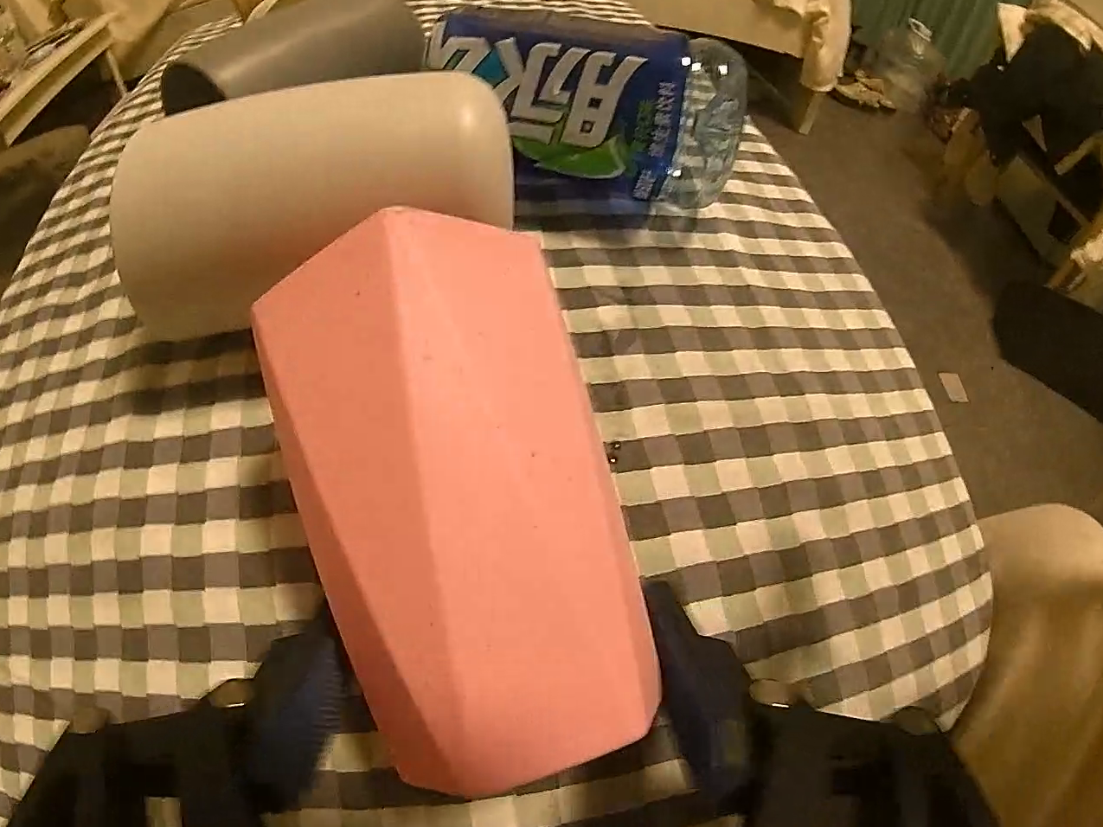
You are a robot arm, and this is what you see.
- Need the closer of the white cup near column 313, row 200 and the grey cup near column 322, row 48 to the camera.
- the white cup
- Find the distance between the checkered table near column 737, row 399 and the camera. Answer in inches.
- approx. 6.0 in
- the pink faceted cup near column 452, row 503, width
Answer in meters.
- approx. 0.055 m
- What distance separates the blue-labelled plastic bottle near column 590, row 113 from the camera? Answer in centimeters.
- approx. 14.6 cm
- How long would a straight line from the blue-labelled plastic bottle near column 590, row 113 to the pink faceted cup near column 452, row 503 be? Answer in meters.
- approx. 0.140 m
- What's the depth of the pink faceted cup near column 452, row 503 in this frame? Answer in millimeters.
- approx. 79 mm
